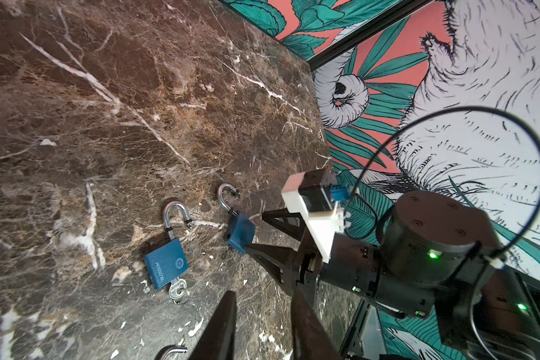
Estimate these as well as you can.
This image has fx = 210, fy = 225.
Along the tool's pointing axis, how far past the tip is the blue padlock at x=241, y=227? Roughly is fine. About 177 mm
Checking alignment with the blue padlock at x=241, y=227: does the arm go left or right? Left
